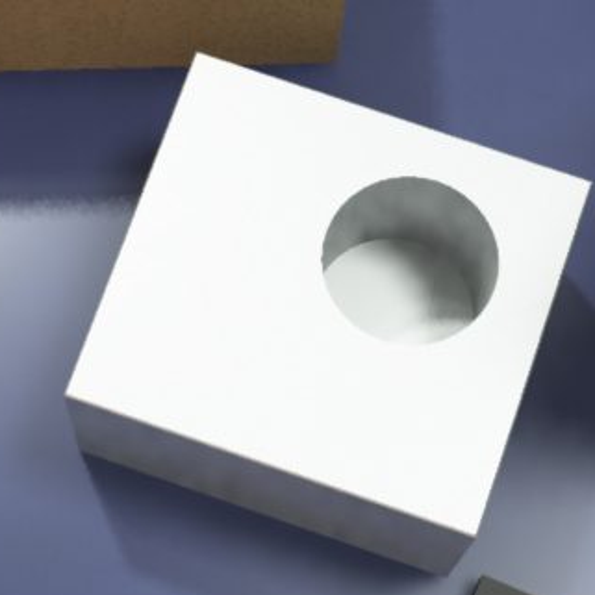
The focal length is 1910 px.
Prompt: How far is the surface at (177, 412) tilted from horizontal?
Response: 0°

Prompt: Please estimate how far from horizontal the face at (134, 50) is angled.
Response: 90°

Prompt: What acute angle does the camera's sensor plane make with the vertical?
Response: 72°

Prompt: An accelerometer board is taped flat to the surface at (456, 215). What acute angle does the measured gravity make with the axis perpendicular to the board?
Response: 90°

